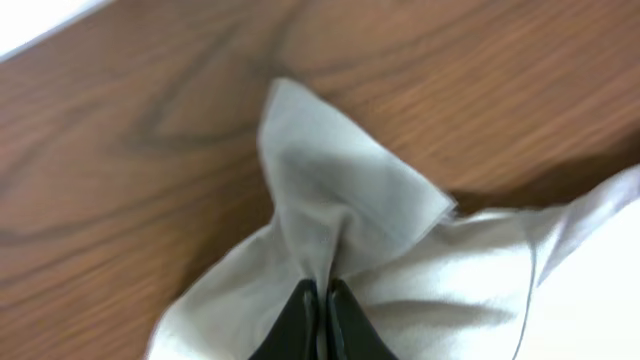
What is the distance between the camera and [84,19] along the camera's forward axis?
0.672 ft

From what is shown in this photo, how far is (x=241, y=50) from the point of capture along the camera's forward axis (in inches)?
7.72

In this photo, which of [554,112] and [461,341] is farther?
[554,112]

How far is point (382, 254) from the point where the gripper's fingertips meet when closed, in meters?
0.079

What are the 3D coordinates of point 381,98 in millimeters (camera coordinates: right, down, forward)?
(34, -47, 187)

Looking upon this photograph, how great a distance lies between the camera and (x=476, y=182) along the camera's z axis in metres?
0.176

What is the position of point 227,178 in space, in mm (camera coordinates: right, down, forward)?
(-53, -1, 182)

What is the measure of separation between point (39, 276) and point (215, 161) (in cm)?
11.4

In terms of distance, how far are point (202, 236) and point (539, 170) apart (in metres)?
0.188

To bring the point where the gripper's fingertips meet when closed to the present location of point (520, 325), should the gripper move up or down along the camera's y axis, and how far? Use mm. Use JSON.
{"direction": "down", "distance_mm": 39}

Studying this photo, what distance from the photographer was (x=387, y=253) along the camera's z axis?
0.167 meters

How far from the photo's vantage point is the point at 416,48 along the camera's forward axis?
19.2 centimetres

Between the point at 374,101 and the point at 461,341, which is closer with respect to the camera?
the point at 461,341

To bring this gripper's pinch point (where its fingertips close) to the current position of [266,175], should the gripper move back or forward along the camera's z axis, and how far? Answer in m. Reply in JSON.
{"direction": "forward", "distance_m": 0.086}

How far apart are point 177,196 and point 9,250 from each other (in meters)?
0.098

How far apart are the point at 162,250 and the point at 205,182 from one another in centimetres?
4.3

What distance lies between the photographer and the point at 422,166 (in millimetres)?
179

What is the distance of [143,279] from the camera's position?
17.4 cm

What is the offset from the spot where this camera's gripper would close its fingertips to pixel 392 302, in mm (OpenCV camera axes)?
(36, 28, 68)

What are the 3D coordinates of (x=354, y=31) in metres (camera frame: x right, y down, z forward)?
(0.019, -0.090, 0.196)

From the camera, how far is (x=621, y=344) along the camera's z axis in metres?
0.158

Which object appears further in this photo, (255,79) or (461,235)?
(255,79)

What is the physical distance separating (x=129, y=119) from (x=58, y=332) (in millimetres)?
121

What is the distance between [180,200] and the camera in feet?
0.593

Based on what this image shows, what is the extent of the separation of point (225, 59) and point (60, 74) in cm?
10.4
